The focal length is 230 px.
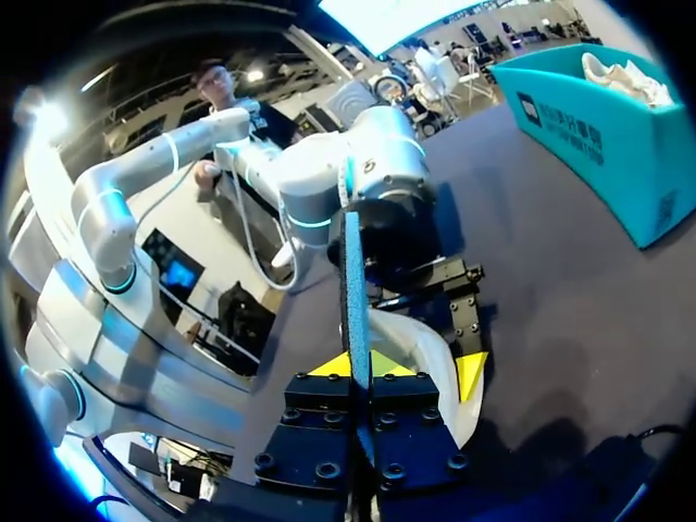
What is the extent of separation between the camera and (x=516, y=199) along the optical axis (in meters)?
0.250

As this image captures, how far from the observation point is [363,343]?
0.309 feet

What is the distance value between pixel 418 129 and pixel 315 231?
3198mm

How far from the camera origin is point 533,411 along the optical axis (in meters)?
0.114

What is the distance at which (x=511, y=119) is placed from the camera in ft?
1.182

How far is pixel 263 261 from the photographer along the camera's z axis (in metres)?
2.851

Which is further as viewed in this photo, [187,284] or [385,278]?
[187,284]

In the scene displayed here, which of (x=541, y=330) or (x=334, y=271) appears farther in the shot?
(x=334, y=271)

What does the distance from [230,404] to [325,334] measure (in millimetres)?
548

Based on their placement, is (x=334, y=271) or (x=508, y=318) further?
(x=334, y=271)

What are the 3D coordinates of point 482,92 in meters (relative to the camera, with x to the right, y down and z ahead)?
(1.845, -2.706, 2.415)

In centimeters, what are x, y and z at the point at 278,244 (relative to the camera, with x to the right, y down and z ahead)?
(-101.2, -28.0, 261.5)

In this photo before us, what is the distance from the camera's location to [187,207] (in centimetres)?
234.2

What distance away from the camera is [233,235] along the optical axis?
8.924 ft

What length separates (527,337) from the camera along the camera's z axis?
156 millimetres

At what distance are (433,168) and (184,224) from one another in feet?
10.200

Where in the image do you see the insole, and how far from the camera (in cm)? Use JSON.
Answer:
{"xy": [352, 272], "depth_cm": 10.1}

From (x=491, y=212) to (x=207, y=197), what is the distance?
3.129 meters
